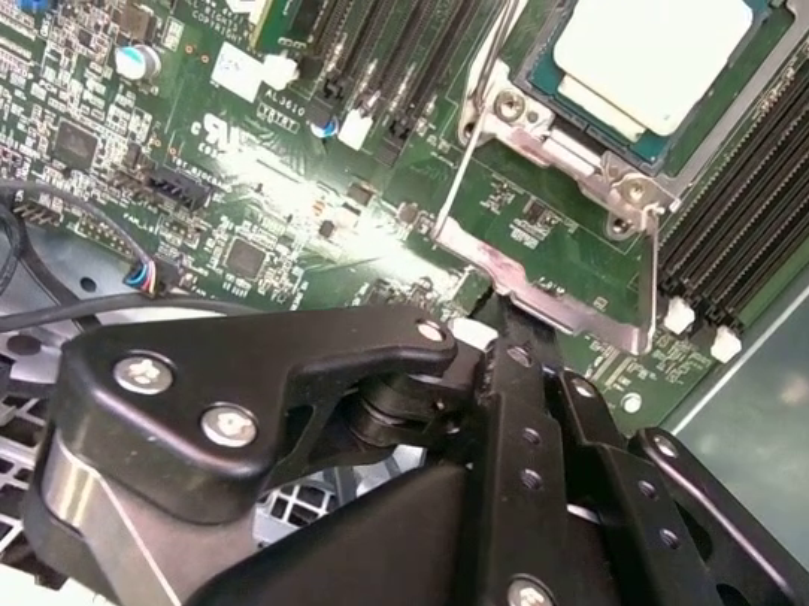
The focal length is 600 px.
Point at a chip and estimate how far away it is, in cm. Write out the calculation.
Location: (75, 145)
Edge pixels: (68, 167), (81, 128)
Span in the image = √((81 - 68)² + (167 - 128)²) = 41 px
Actual span ≈ 1.3 cm
Depth = focal length · actual span / span in the image = 600 · 1.3 / 41 = 19.0 cm
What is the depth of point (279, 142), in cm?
17.9
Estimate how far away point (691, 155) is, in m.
0.179
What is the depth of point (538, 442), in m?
0.093
